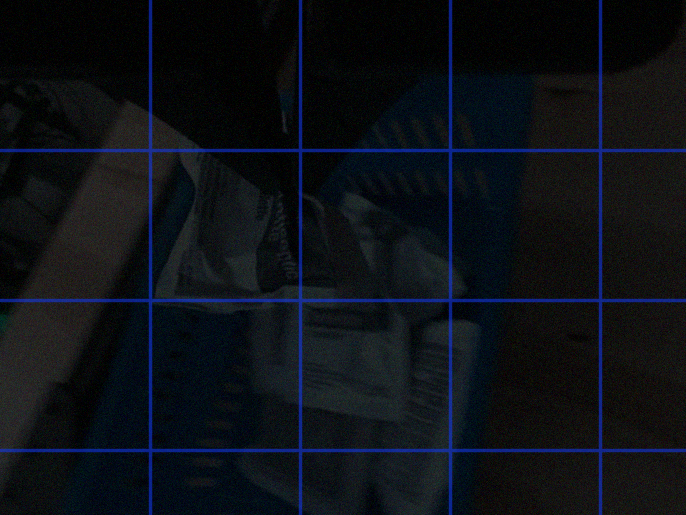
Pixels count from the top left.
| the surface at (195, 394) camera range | 16 cm |
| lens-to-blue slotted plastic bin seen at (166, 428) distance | 15 cm |
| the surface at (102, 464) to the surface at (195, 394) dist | 3 cm |
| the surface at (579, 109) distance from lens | 17 cm |
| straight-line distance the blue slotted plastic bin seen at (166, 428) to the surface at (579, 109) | 18 cm |
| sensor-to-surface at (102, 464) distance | 14 cm |
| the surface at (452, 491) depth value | 9 cm |
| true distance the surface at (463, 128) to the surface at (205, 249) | 8 cm |
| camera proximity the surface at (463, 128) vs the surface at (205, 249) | The surface at (205, 249) |
